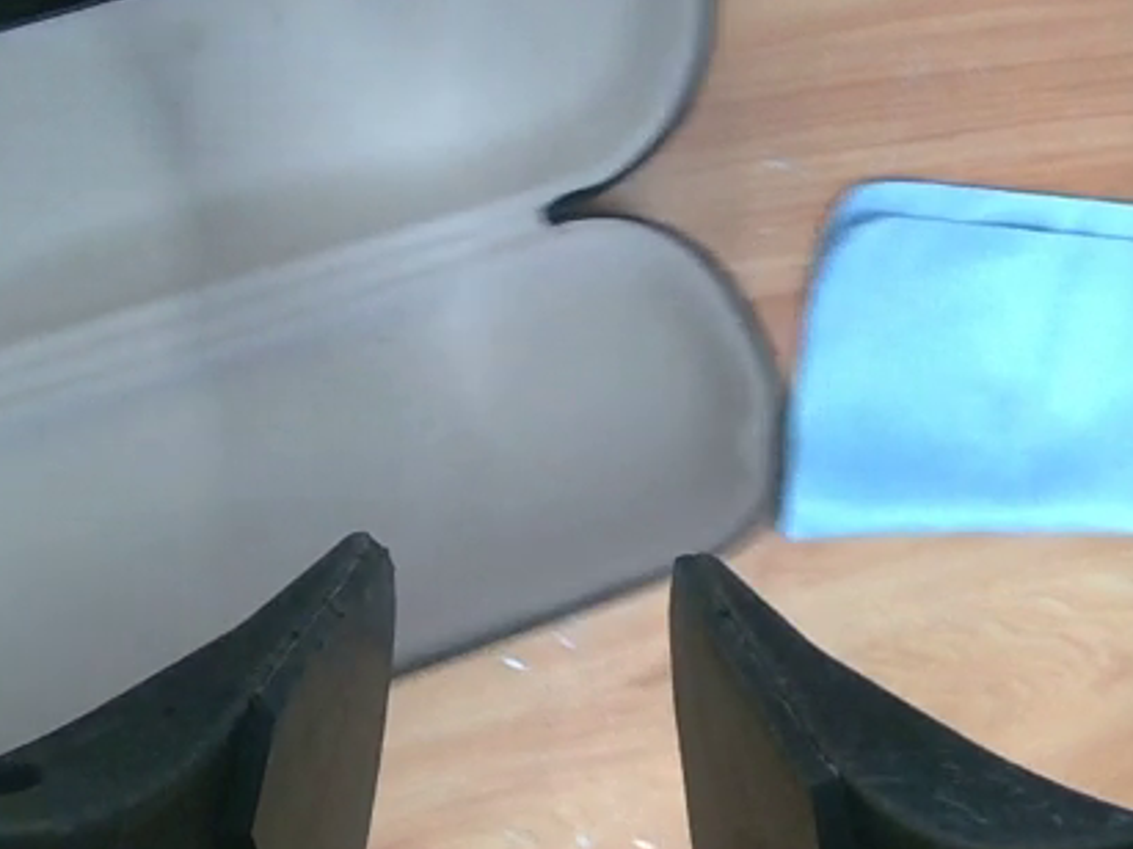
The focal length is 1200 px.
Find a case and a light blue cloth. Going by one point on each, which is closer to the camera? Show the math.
Case: at (100, 230), depth ≈ 18.4 cm
Light blue cloth: at (1082, 370), depth ≈ 24.2 cm
Depths: 18.4 < 24.2
Answer: case
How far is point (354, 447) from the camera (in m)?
0.205
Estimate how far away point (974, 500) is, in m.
0.243
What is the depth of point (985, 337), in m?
0.233
